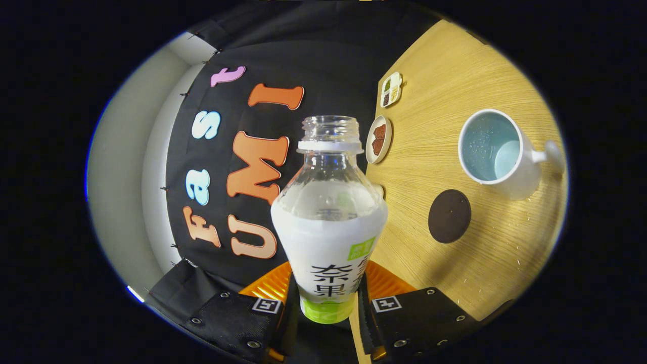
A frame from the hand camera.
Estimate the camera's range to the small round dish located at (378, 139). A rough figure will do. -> I'd estimate 56 centimetres.
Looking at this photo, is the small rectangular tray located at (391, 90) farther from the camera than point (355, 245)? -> Yes
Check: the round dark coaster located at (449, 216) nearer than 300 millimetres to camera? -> Yes
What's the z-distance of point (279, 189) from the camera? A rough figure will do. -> 73 centimetres, roughly.
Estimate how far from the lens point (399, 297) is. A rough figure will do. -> The camera is 7 centimetres from point (399, 297).
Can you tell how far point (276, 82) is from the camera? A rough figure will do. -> Around 66 centimetres.
